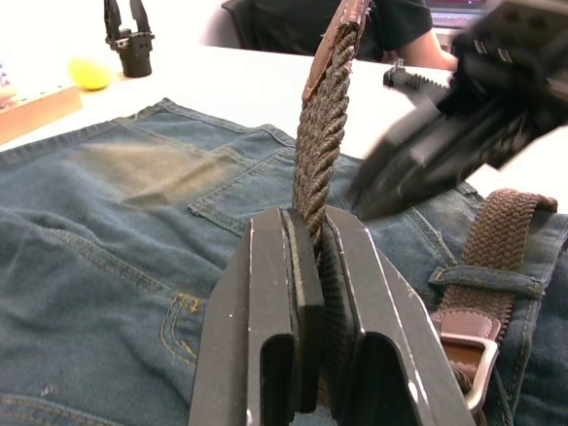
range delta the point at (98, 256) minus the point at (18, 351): 4.3 cm
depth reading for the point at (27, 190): 34.6 cm
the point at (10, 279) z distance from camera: 24.6 cm
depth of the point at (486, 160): 17.2 cm
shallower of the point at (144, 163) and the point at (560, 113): The point at (560, 113)
